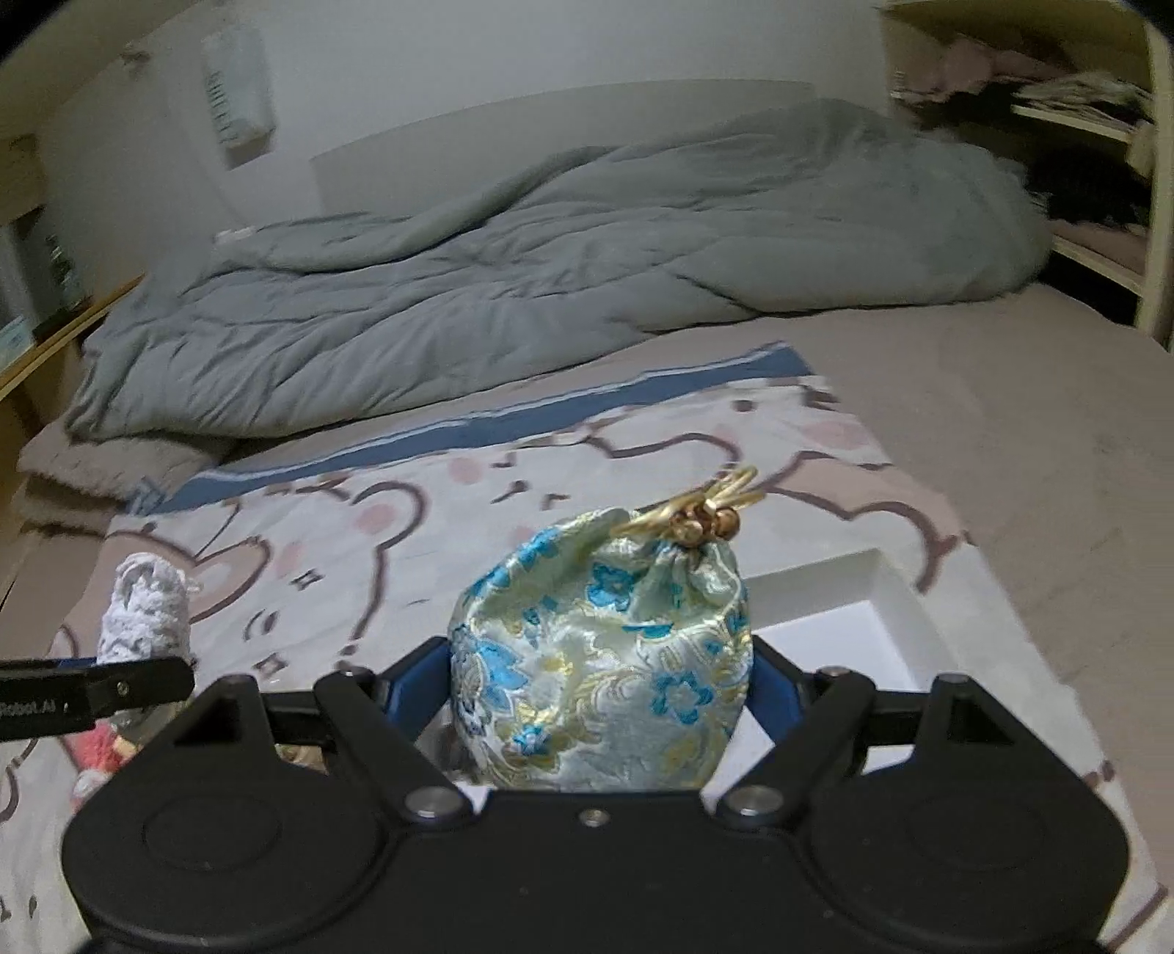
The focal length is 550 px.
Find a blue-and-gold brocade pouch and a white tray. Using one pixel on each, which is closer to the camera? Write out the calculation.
Blue-and-gold brocade pouch: pixel (602, 660), depth ≈ 11.2 cm
White tray: pixel (872, 595), depth ≈ 33.9 cm
Comparison: 11.2 < 33.9
Closer: blue-and-gold brocade pouch
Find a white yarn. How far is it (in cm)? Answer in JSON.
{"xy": [144, 616], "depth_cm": 15.6}
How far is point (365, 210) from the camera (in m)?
1.01
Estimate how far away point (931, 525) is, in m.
0.35
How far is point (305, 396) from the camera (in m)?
0.69
